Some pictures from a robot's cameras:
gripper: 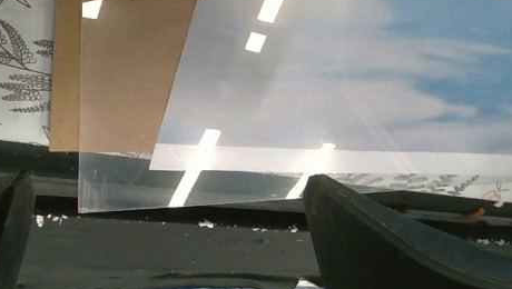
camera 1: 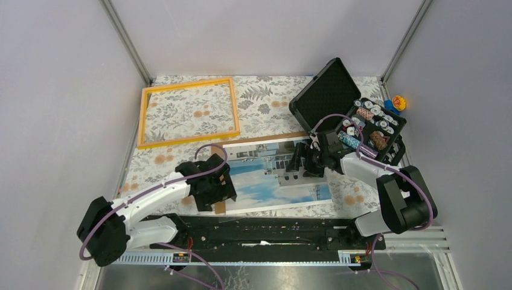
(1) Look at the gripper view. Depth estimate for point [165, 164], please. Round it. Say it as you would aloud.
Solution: nineteen centimetres
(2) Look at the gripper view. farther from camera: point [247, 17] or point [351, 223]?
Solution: point [247, 17]
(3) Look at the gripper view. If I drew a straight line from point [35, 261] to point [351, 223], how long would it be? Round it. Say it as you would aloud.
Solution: sixteen centimetres
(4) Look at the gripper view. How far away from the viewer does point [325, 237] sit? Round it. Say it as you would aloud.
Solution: fourteen centimetres
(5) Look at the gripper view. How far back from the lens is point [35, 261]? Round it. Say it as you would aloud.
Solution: twenty-two centimetres
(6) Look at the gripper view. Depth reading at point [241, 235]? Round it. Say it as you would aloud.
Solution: twenty-five centimetres
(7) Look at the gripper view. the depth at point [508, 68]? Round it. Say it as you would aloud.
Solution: twenty-one centimetres
